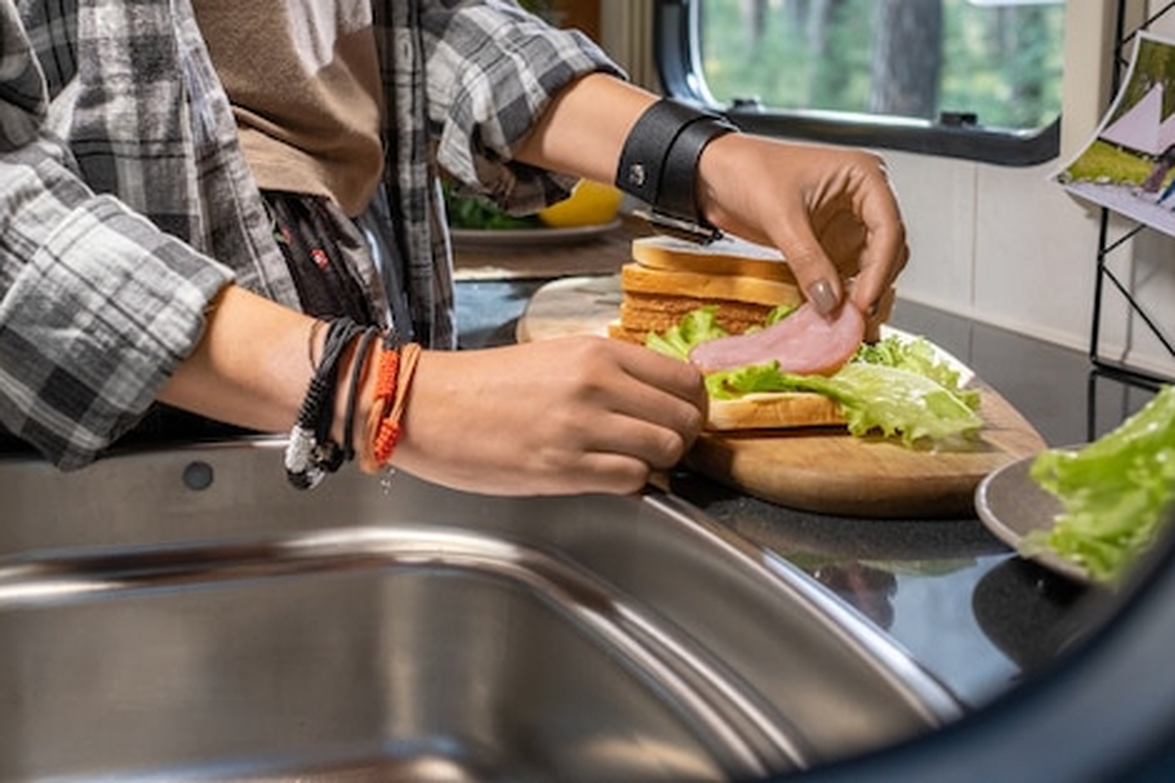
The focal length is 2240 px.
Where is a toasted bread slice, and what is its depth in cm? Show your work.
Location: (708, 286)
Edge pixels: (623, 278), (798, 293)
Span in pixels = √((798 - 623)² + (293 - 278)²) = 176 px
Real span ≈ 11.0 cm
Depth = focal length · real span / span in pixels = 2240 · 11.0 / 176 = 140.0 cm
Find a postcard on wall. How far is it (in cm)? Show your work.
Location: (1153, 143)
Edge pixels: (1143, 223), (1171, 41)
Span in pixels = √((1171 - 1143)² + (223 - 41)²) = 184 px
Real span ≈ 9.5 cm
Depth = focal length · real span / span in pixels = 2240 · 9.5 / 184 = 115.7 cm
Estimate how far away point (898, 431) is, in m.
1.228
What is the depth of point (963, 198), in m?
1.569
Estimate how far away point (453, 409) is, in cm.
110.9
